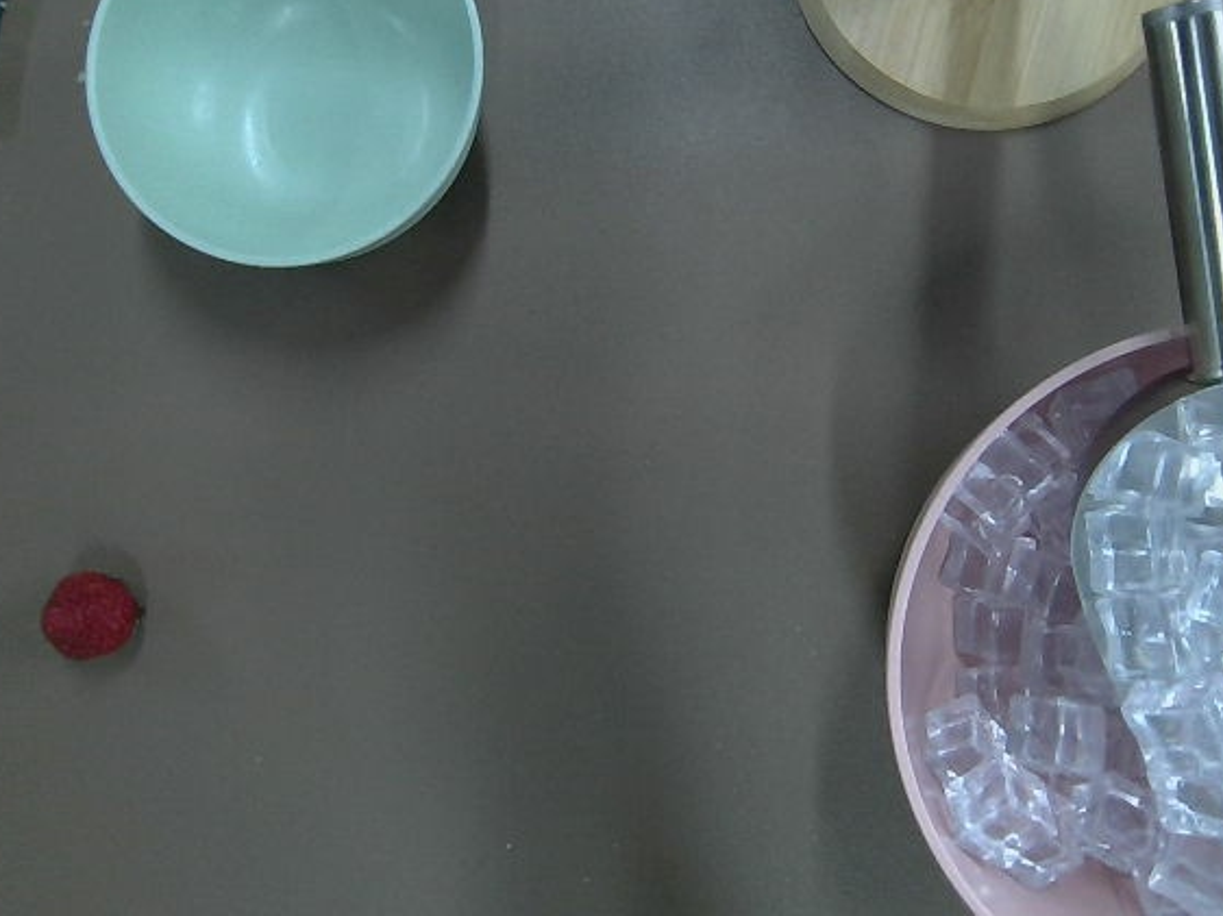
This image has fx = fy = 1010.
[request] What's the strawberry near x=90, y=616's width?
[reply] 1.2 inches
